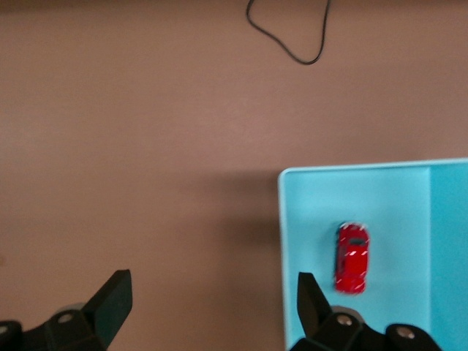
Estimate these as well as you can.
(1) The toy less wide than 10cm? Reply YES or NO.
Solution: YES
